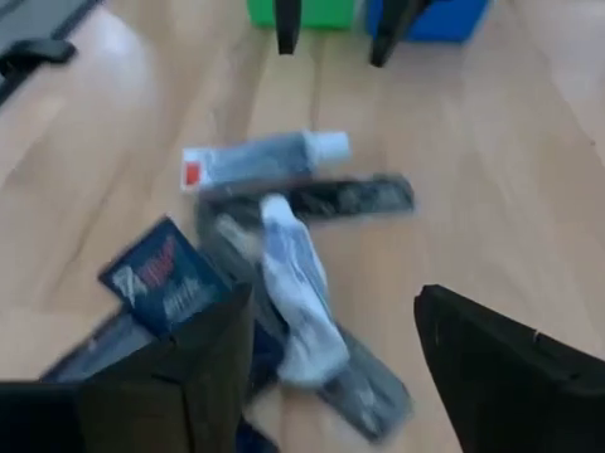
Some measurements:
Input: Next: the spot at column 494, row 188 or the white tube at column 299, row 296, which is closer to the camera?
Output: white tube at column 299, row 296
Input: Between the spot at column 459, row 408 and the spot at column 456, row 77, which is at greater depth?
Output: spot at column 456, row 77
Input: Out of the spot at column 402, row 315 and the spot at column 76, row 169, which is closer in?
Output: spot at column 402, row 315
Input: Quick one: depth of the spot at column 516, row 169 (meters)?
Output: 0.26
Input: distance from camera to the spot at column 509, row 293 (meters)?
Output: 0.20
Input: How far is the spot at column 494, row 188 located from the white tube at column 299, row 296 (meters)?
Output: 0.15
